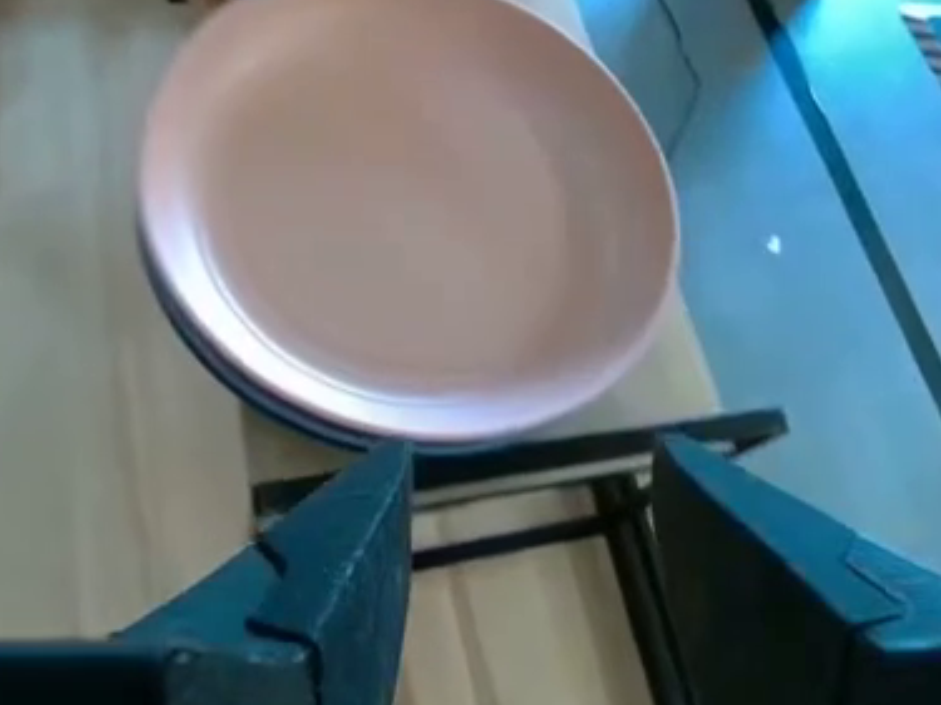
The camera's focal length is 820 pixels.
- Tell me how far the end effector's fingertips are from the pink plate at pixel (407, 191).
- 0.226m
